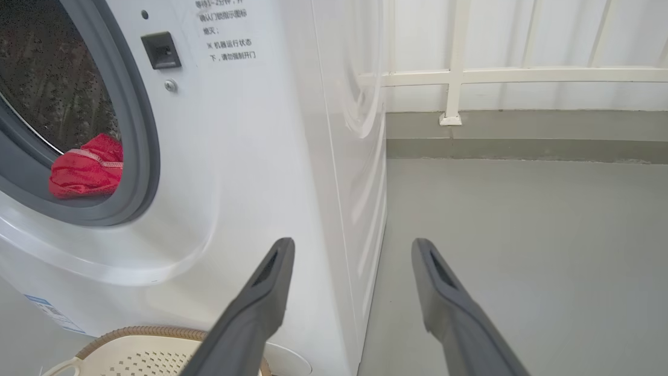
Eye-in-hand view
Q1. Judging from the image, how far is the point at (320, 348) from the low kerb near (560, 138)? Answer in a sentence.
A1. My estimate is 86.8 centimeters.

Q2. which is nearer, the low kerb near (560, 138) or the point at (462, 231)
Answer in a sentence.
A2. The point at (462, 231) is closest.

Q3. How far away does the point at (463, 212) sit from the point where this was shot? Tell me briefly.
A3. 71.0 centimeters, roughly.

Q4. Verify: the point at (543, 176) has smaller depth from the camera than the point at (320, 348). Return a boolean.
A4. False

